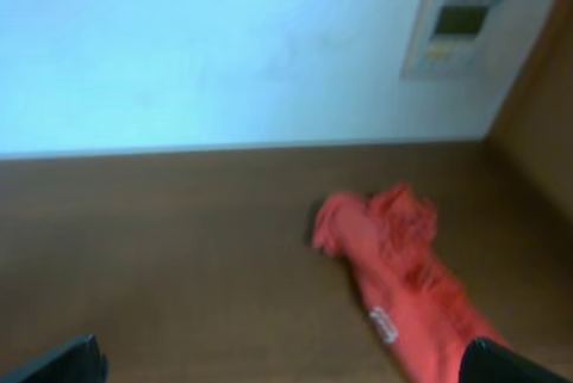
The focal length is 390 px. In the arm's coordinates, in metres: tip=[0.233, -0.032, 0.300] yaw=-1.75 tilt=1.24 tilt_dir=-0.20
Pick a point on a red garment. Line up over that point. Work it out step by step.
Red garment: at (375, 230)
Where the gripper would land: below the picture
Gap right in the picture ≈ 0.139 m
Gap up in the picture ≈ 0.312 m
Picture right, in the arm's axes = (cos(yaw), sin(yaw)) = (cos(-1.75), sin(-1.75)) = (-0.178, -0.984)
Picture up, in the arm's axes = (-sin(yaw), cos(yaw)) = (0.984, -0.178)
Move = gap right × picture right + gap up × picture up = 0.139 × (-0.178, -0.984) + 0.312 × (0.984, -0.178) = (0.282, -0.192) m
Goal = tip + move = (0.233, -0.032) + (0.282, -0.192) = (0.515, -0.224) m
Length of the move = √(0.282² + (-0.192)²) = 0.341 m
Lined up before the move (within 0.02 m)? 0.341 ≥ 0.02, so no
